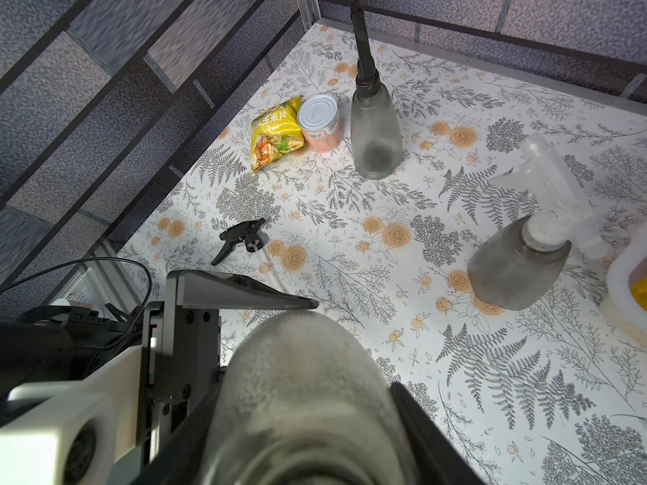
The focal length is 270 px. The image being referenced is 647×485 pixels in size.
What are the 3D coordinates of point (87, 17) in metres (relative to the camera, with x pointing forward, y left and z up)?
(0.407, 0.377, 0.334)

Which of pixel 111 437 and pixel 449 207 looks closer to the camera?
pixel 111 437

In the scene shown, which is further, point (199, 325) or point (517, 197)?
point (517, 197)

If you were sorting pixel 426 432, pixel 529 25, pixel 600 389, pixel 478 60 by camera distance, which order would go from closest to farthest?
pixel 426 432 → pixel 600 389 → pixel 529 25 → pixel 478 60

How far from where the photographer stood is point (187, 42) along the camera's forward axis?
0.54 metres

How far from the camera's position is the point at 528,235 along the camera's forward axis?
0.827ft

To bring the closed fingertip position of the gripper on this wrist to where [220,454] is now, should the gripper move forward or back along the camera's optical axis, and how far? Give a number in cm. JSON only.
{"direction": "back", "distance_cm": 3.7}

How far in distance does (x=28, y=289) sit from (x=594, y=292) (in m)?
0.96

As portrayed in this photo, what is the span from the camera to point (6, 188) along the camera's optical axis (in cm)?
42.5

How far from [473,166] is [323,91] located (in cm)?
33.4

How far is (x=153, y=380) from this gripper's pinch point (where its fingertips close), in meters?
0.11

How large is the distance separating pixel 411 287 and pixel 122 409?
14.13 inches

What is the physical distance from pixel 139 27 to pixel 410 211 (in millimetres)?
562

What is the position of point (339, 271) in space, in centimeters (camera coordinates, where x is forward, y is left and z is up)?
(43.9, -2.5, -4.4)

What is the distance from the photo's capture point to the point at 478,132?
46.7 cm

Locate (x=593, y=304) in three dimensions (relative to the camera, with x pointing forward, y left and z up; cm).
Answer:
(35.1, -32.3, -7.0)

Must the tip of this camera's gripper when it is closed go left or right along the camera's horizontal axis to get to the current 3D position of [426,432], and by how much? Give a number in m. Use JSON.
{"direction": "right", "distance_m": 0.033}

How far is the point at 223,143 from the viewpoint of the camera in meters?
0.61

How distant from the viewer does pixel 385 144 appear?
0.42 metres

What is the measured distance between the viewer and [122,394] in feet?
0.43

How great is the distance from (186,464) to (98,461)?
0.06m

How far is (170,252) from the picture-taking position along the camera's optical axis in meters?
0.54

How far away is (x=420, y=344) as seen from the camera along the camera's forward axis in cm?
37.7

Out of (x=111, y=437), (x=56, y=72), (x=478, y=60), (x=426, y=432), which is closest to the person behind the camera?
(x=426, y=432)

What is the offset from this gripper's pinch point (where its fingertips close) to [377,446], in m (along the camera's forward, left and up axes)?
(-0.033, -0.019, 0.009)

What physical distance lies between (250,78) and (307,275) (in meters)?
0.53

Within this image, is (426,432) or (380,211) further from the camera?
(380,211)
